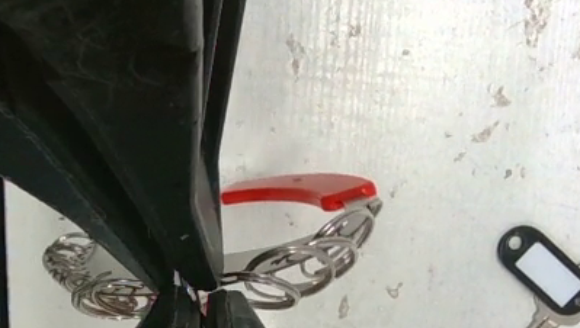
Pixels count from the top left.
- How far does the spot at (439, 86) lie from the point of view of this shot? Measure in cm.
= 28
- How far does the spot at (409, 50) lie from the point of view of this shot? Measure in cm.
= 28
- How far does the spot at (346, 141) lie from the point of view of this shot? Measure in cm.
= 28
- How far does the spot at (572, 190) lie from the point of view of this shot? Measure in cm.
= 29
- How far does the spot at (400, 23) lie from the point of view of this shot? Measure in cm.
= 28
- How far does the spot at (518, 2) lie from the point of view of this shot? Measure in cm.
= 28
